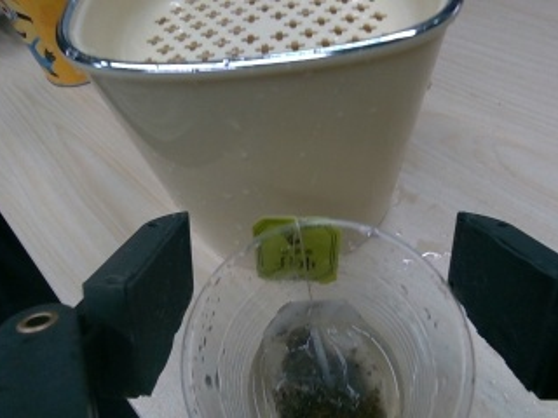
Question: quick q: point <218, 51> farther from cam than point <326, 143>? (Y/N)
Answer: Y

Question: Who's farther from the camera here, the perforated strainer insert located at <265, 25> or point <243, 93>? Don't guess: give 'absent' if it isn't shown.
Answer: the perforated strainer insert located at <265, 25>

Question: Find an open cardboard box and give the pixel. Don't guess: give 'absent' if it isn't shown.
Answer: absent

